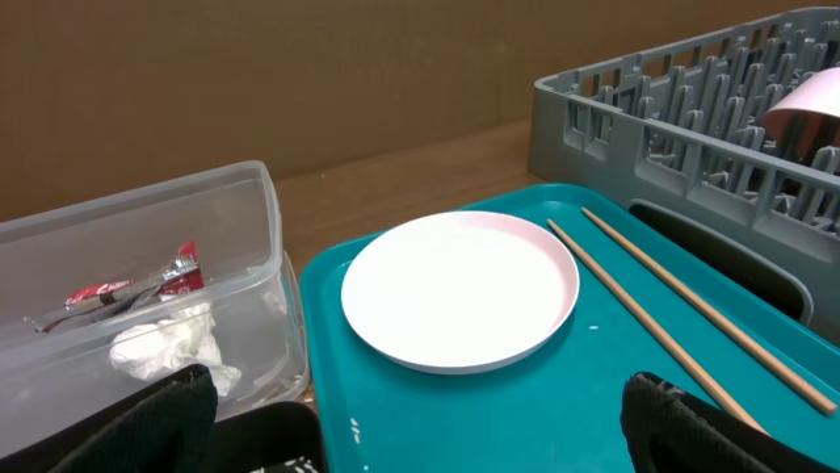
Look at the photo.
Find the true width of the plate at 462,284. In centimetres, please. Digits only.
18.3
